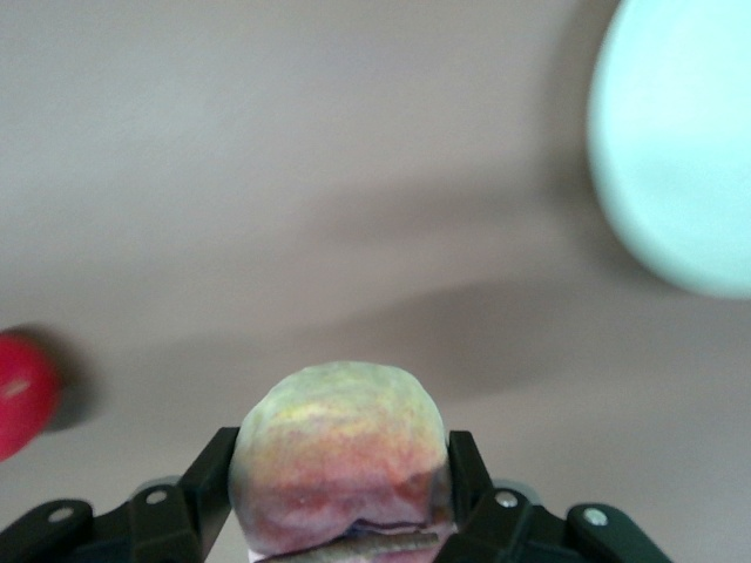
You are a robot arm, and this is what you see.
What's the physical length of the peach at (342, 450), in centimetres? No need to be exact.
6 cm
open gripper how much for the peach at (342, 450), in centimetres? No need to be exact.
5 cm
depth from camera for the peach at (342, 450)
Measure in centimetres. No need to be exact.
12 cm
